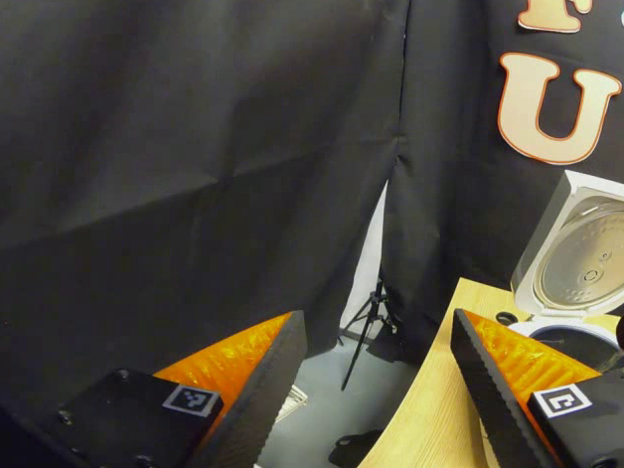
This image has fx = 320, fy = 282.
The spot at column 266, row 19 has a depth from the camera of 13.5 in.
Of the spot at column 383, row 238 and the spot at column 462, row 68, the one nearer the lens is the spot at column 462, row 68.
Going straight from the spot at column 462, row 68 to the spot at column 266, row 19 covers 26.4 in.
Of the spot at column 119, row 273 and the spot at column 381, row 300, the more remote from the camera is the spot at column 381, row 300.
